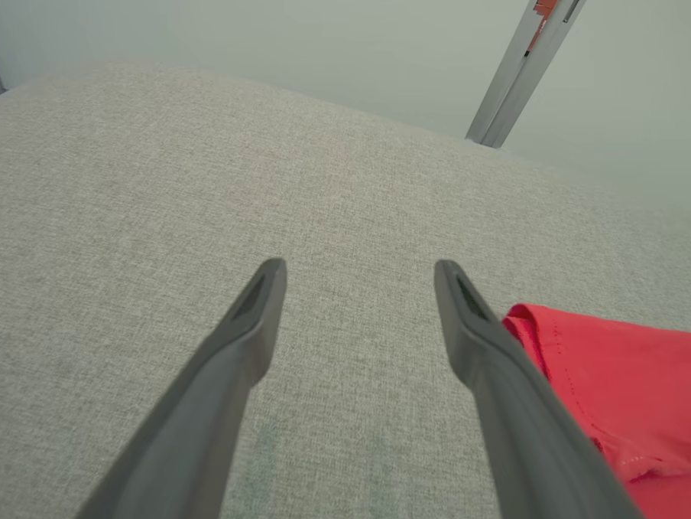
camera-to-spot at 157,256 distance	20.7 centimeters
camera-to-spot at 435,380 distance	19.3 centimeters
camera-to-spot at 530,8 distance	55.1 centimeters
